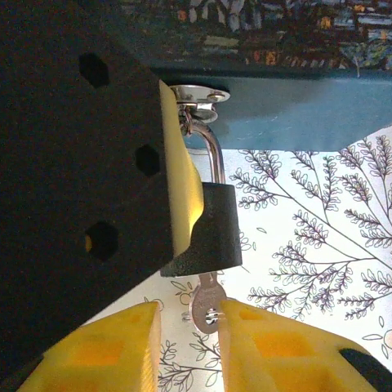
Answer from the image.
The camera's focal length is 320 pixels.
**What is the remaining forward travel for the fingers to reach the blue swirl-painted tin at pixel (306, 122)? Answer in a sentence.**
Only counting the approach direction, the blue swirl-painted tin at pixel (306, 122) is forward of the fingertip plane by 4.3 centimetres.

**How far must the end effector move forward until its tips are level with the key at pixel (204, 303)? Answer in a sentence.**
Measured along the approach axis, the fingertips are short of the key at pixel (204, 303) by 1.2 centimetres.

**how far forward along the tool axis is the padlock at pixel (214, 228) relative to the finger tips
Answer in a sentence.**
Measured along the approach axis, the fingertips are short of the padlock at pixel (214, 228) by 1.6 centimetres.

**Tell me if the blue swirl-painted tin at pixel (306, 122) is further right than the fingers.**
Yep.

